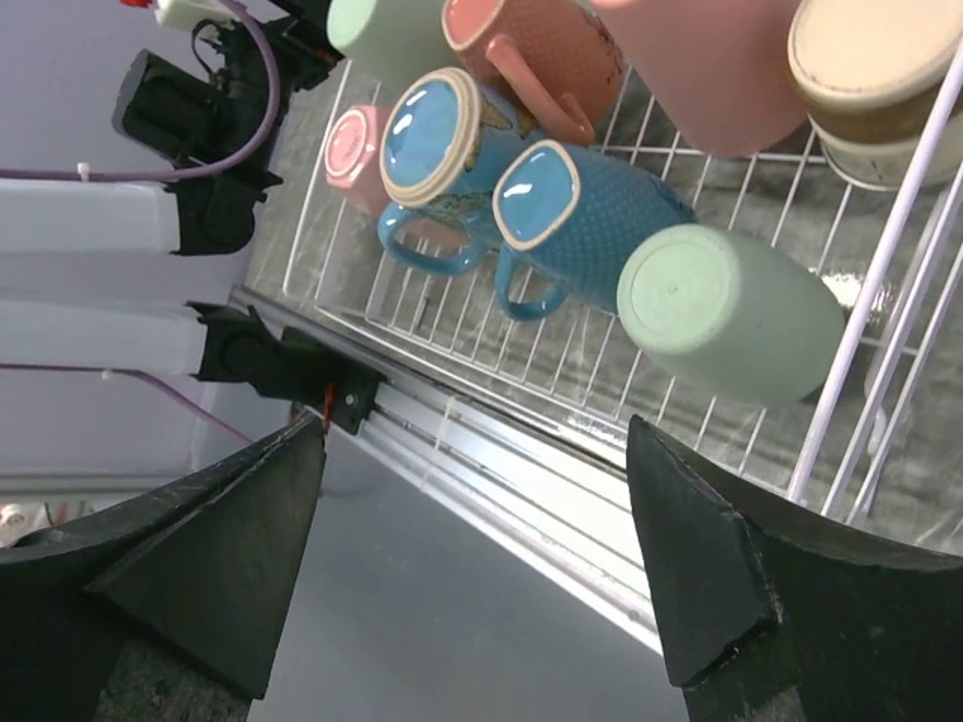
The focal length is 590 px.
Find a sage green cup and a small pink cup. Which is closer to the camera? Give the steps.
Sage green cup: pixel (719, 309), depth ≈ 21.4 cm
Small pink cup: pixel (352, 143), depth ≈ 39.3 cm
Compare the depths: 21.4 < 39.3
Answer: sage green cup
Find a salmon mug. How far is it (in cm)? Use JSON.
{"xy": [546, 53], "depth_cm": 34.7}
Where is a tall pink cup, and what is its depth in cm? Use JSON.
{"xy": [710, 59], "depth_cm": 25.8}
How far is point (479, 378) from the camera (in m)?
0.503
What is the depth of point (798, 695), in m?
0.068
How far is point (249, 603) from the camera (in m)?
0.105
